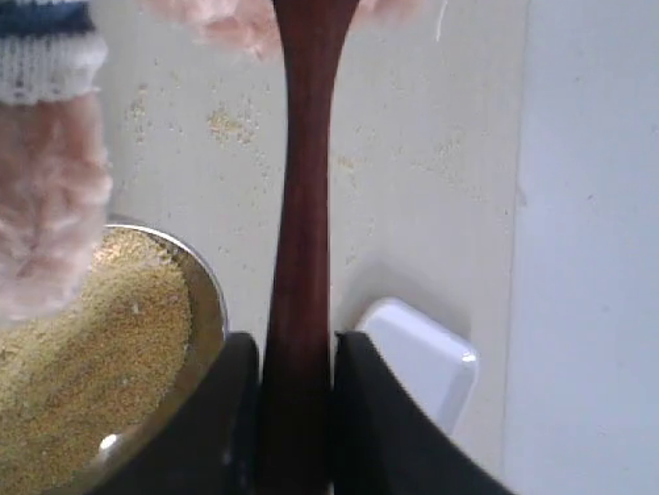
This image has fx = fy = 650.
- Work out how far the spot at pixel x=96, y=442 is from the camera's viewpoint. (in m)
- around 0.308 meters
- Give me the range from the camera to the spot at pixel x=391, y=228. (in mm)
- around 487 millimeters
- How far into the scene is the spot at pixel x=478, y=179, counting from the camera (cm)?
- around 55.6 centimeters
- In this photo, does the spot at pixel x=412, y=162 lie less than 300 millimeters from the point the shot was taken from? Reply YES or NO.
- NO
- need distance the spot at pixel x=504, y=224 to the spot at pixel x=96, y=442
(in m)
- around 0.419 meters
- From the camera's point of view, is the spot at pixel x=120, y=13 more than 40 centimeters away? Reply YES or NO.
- NO
